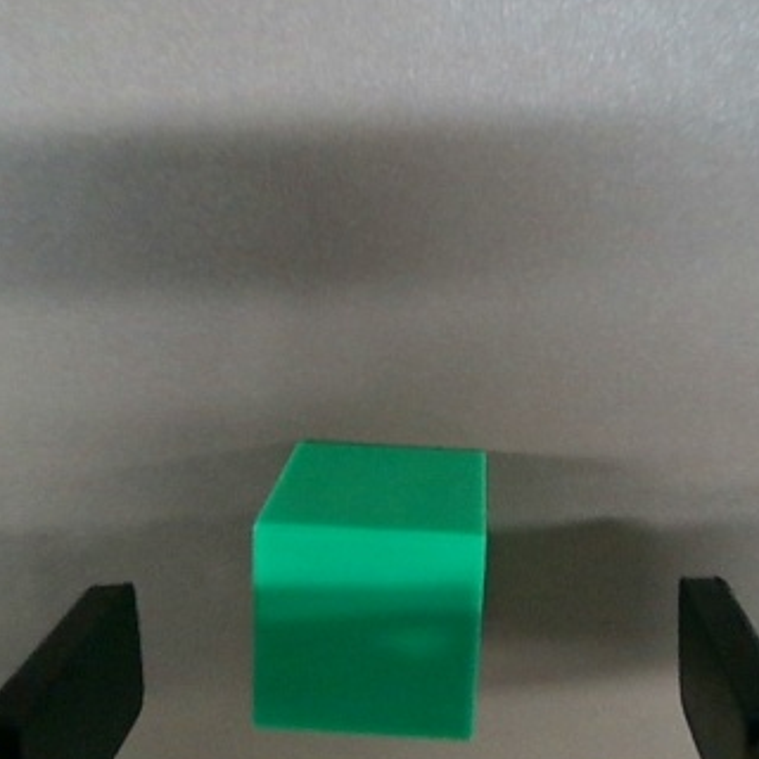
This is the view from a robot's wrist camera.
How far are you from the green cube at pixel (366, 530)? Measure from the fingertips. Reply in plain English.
The green cube at pixel (366, 530) lies roughly 4.0 cm from the fingertips.
